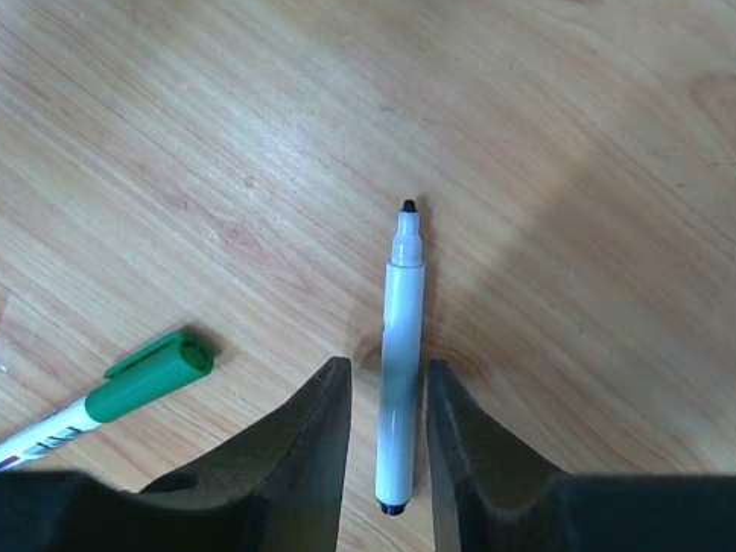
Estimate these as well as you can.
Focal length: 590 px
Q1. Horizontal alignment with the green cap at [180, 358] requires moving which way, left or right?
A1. The answer is left.

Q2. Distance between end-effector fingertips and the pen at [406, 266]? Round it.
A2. roughly 0.03 m

